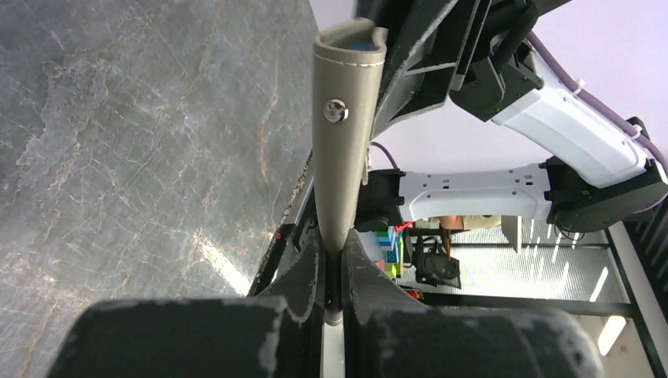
How far do you reckon the surface at (425, 242) is from the surface at (135, 72)? Use a full sentence. -> The surface at (425, 242) and the surface at (135, 72) are 163.7 inches apart.
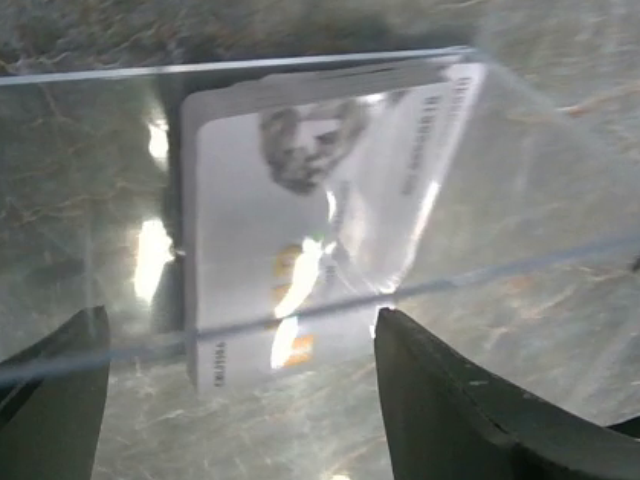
How far do you reckon the surface at (381, 233) is from the surface at (570, 19)? Use a full sentence. -> The surface at (381, 233) and the surface at (570, 19) are 2.6 inches apart.
